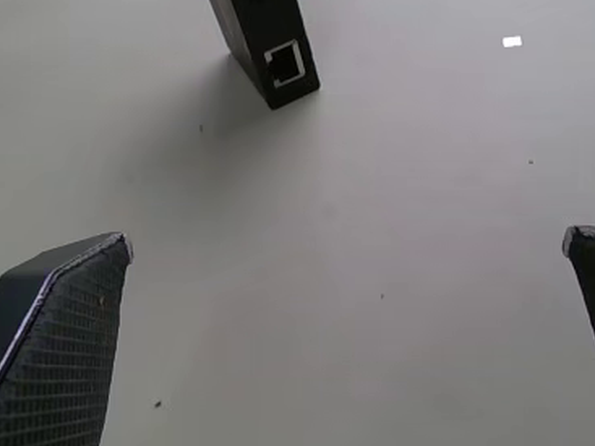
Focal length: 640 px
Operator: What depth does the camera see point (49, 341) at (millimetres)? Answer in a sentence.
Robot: Along the camera's viewing axis, point (49, 341) is 69 millimetres out.
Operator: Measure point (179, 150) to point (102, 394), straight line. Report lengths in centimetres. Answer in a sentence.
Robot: Point (179, 150) and point (102, 394) are 13 centimetres apart.
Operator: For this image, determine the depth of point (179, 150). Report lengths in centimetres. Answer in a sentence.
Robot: The depth of point (179, 150) is 21 centimetres.
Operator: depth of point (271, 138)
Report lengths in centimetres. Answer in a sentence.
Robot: The camera sees point (271, 138) at a depth of 20 centimetres.
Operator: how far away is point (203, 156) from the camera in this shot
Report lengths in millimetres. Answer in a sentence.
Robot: From the viewpoint of this photo, point (203, 156) is 205 millimetres away.
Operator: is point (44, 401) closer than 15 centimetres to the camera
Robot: Yes
